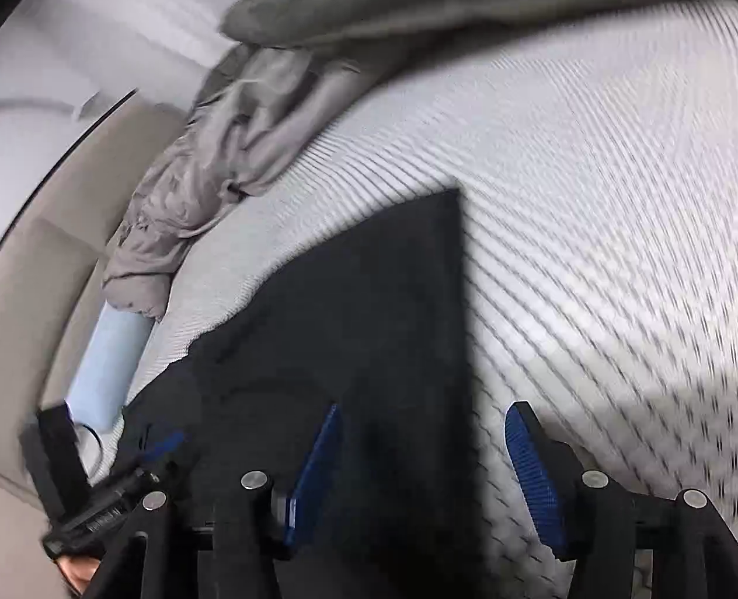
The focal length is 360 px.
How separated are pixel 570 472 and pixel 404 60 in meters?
0.726

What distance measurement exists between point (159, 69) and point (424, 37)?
5.867ft

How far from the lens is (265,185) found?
2.391 feet

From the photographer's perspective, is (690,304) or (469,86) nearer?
(690,304)

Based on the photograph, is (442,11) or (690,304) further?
(442,11)

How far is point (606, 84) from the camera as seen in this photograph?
0.225 m

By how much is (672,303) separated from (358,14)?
0.529 meters

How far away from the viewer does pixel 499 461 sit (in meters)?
0.139

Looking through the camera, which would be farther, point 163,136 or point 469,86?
point 163,136

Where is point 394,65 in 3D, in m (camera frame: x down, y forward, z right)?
(-0.456, 0.593, 0.034)

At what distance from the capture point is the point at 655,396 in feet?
0.351

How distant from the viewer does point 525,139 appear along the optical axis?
255 millimetres

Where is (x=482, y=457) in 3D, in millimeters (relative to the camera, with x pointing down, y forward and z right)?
(72, 146, 50)

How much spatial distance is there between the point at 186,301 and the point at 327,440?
758 millimetres

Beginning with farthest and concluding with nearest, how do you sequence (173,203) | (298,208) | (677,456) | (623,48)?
(173,203), (298,208), (623,48), (677,456)

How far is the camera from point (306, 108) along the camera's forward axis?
63.9cm

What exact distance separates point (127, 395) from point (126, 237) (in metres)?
0.493

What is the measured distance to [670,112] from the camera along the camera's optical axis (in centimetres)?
16.5

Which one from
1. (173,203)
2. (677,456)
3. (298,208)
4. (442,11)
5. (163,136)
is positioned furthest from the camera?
(163,136)

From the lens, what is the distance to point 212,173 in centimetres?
76.3

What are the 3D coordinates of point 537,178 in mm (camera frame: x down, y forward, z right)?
(-86, 221, 115)

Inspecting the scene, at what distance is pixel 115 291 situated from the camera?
90.2cm

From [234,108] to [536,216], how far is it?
0.735m
